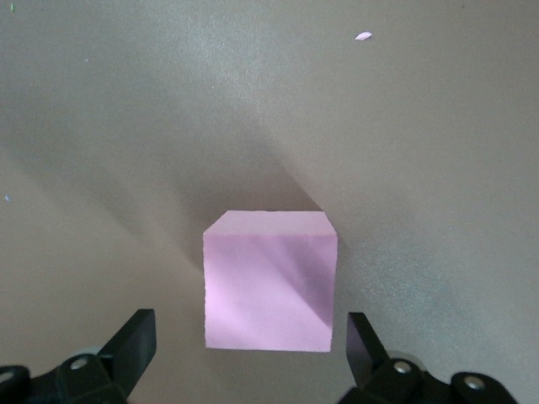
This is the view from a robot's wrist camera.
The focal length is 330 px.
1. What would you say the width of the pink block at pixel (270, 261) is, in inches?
2.4
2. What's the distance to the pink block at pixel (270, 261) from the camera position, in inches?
6.0
